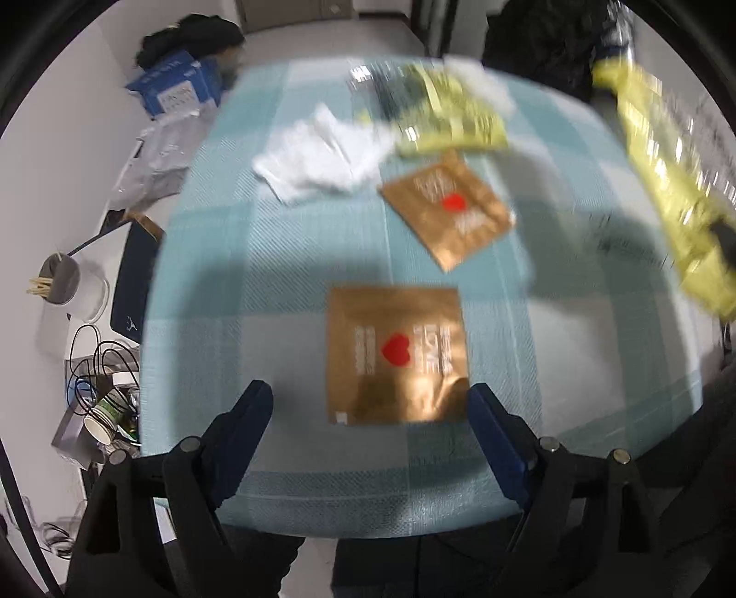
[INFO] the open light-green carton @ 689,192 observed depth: Can't see any open light-green carton
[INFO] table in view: Yes
